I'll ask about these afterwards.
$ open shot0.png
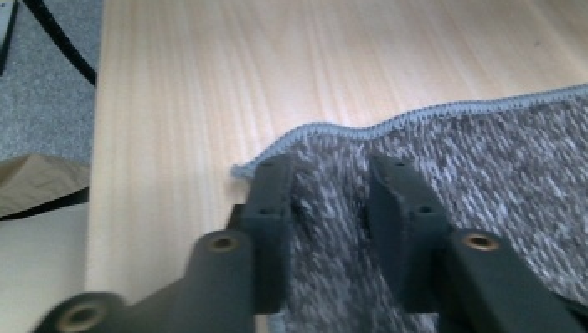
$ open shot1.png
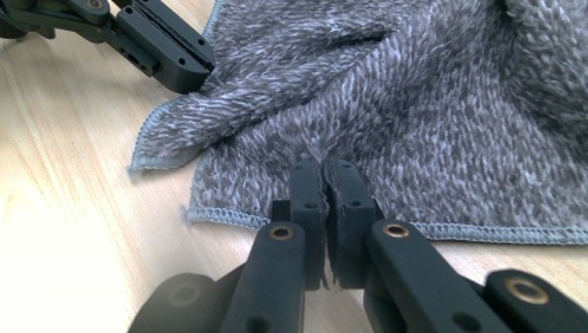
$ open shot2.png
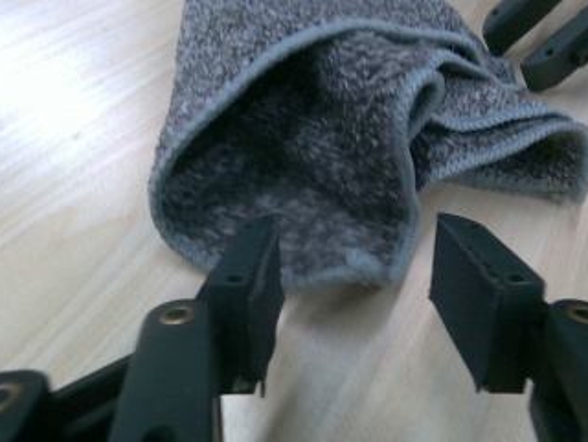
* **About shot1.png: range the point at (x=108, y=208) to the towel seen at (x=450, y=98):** 5.5 inches
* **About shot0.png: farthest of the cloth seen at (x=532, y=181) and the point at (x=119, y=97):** the point at (x=119, y=97)
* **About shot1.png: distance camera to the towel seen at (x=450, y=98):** 4.3 inches
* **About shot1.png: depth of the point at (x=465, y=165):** 3.8 inches
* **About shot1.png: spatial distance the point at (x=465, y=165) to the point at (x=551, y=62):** 1.8 inches
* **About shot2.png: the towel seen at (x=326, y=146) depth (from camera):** 5.0 inches
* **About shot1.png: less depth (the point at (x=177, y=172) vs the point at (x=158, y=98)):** the point at (x=177, y=172)
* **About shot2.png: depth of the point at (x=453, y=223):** 3.6 inches
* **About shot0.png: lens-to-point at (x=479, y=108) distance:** 5.3 inches
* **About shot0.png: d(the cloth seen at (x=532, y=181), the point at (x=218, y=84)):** 4.6 inches
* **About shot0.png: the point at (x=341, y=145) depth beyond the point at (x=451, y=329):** 2.2 inches
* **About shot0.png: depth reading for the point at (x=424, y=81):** 5.5 inches
